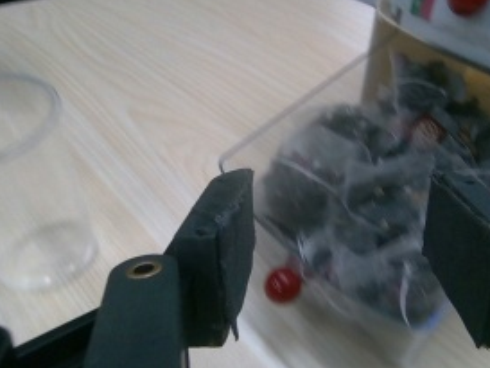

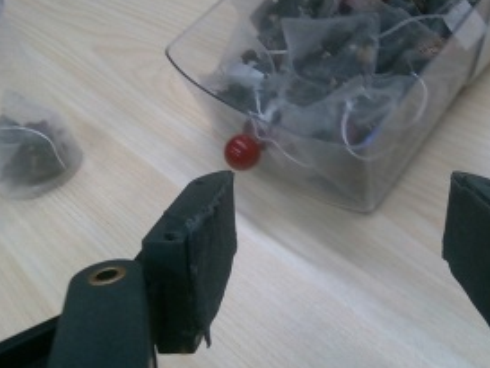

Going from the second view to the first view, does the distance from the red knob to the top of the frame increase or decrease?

increase

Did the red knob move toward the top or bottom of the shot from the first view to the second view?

top

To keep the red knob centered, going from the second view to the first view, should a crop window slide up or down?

down

